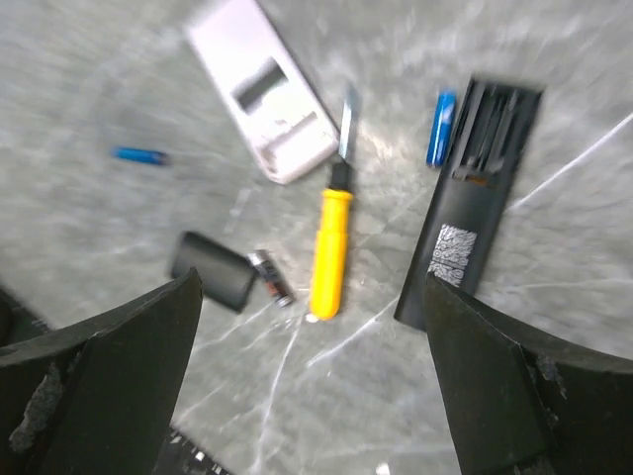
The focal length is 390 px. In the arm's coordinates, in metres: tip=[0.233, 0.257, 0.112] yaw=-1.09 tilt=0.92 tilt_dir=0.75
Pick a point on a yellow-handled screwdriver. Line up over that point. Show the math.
Yellow-handled screwdriver: pixel (330, 249)
Going straight down, the gripper lands at: (371, 264)
Offset right in the image ≈ -0.022 m
Offset up in the image ≈ 0.009 m
Image right, in the arm's axes = (cos(yaw), sin(yaw)) = (cos(-1.09), sin(-1.09)) = (0.462, -0.887)
Image up, in the arm's axes = (-sin(yaw), cos(yaw)) = (0.887, 0.462)
Move = offset right × image right + offset up × image up = -0.022 × (0.462, -0.887) + 0.009 × (0.887, 0.462) = (-0.002, 0.024) m
New position = tip + move = (0.233, 0.257) + (-0.002, 0.024) = (0.231, 0.281) m
Distance to move = √((-0.002)² + 0.024²) = 0.024 m
Already lined up (within 0.02 m)? 0.024 ≥ 0.02, so no
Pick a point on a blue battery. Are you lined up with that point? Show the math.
Blue battery: pixel (445, 111)
Going straight down, the gripper lands at: (371, 264)
Offset right in the image ≈ 0.045 m
Offset up in the image ≈ 0.091 m
Image right, in the arm's axes = (cos(yaw), sin(yaw)) = (cos(-1.09), sin(-1.09)) = (0.462, -0.887)
Image up, in the arm's axes = (-sin(yaw), cos(yaw)) = (0.887, 0.462)
Move = offset right × image right + offset up × image up = 0.045 × (0.462, -0.887) + 0.091 × (0.887, 0.462) = (0.102, 0.002) m
New position = tip + move = (0.233, 0.257) + (0.102, 0.002) = (0.335, 0.259) m
Distance to move = √(0.102² + 0.002²) = 0.102 m
Lined up (within 0.02 m)? 0.102 ≥ 0.02, so no
